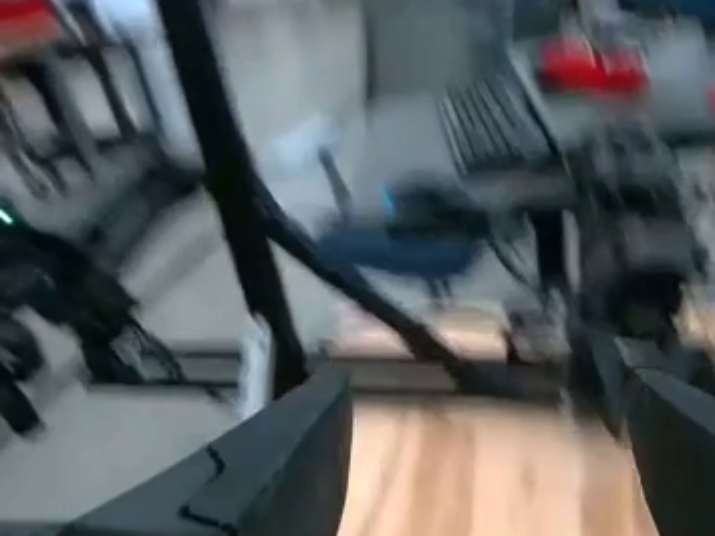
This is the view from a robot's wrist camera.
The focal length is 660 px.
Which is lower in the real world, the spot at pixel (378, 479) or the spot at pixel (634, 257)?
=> the spot at pixel (378, 479)
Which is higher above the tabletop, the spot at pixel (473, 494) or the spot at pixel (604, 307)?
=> the spot at pixel (604, 307)
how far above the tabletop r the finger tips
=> 409 mm
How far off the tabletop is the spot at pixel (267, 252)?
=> 179 mm
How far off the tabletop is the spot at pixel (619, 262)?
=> 240 mm
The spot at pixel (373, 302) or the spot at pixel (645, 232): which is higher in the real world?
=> the spot at pixel (645, 232)
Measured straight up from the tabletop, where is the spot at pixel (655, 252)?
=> 250 mm
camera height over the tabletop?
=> 484 mm
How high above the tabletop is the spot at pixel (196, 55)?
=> 374 mm
